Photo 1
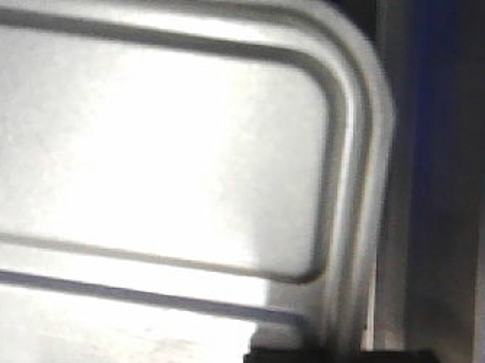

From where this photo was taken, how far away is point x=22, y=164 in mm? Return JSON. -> {"result_mm": 125}
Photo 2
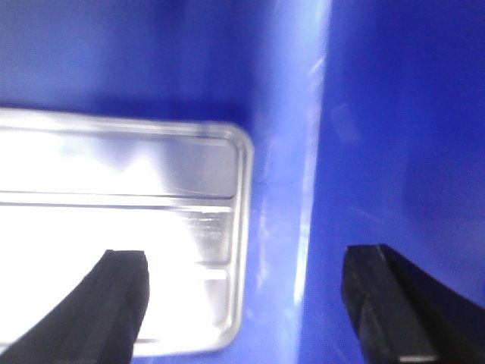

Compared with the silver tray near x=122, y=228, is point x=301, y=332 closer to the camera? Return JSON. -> {"result": true}
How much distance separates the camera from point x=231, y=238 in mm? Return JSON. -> {"result_mm": 240}
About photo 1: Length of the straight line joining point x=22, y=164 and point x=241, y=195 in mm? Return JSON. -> {"result_mm": 37}
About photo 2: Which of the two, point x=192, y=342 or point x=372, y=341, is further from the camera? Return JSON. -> {"result": "point x=192, y=342"}
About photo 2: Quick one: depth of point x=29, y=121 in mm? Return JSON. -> {"result_mm": 232}
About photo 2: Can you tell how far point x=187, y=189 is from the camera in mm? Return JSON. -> {"result_mm": 248}
